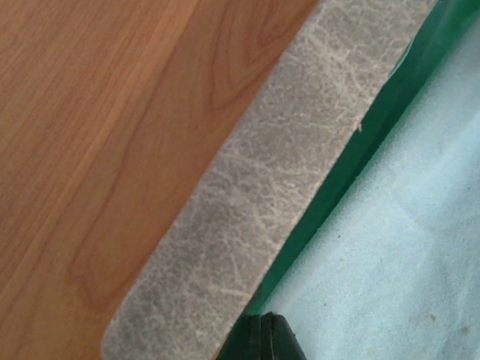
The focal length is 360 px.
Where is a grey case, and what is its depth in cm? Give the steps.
Pixel: (267, 170)
Edge pixels: (221, 149), (308, 203)
Apparent size = sqrt((308 - 221)^2 + (203 - 149)^2) = 102 px
Real size ≈ 1.6 cm
Distance = focal length * real size / apparent size = 360 * 1.6 / 102 = 5.6 cm
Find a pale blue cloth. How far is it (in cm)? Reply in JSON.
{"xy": [423, 262], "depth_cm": 11.8}
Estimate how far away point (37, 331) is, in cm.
14.0
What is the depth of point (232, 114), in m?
0.147
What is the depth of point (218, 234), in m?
0.055
